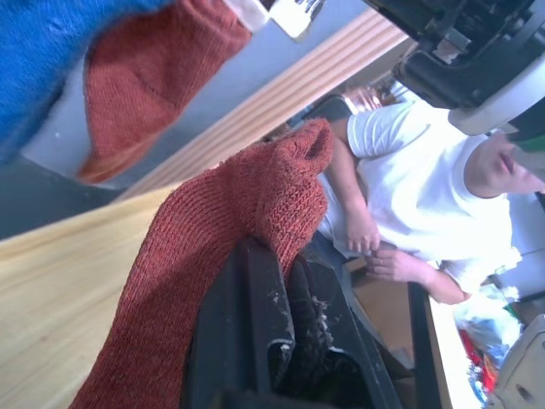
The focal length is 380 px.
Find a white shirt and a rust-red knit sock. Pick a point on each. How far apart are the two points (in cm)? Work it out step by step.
White shirt: at (412, 153), depth ≈ 87.6 cm
Rust-red knit sock: at (265, 193), depth ≈ 9.4 cm
Difference in the image plane ≈ 43.9 cm
Depth difference = 87.6 − 9.4 = 78.2 cm
Straight-line distance = √(difference in the image plane² + depth difference²) = √(43.9² + 78.2²) = 89.7 cm
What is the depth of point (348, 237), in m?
0.92
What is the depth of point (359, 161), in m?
0.94
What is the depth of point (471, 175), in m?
0.83
